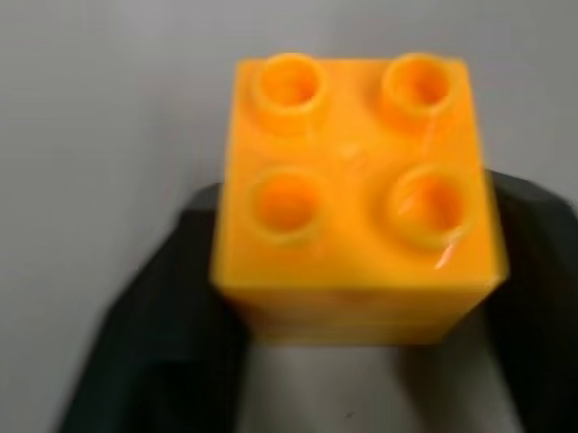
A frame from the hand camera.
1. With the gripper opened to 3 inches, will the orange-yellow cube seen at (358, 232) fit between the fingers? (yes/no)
Yes.
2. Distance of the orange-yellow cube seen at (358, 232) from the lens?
2.6 inches.
